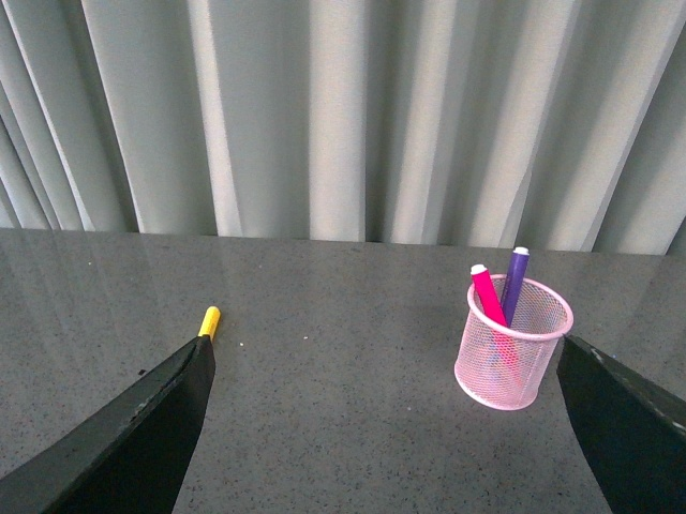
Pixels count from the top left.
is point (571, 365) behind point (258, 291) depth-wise no
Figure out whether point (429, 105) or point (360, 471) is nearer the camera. point (360, 471)
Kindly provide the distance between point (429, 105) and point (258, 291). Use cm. 32.5cm
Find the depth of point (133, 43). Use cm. 51.9cm
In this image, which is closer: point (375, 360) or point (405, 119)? point (375, 360)
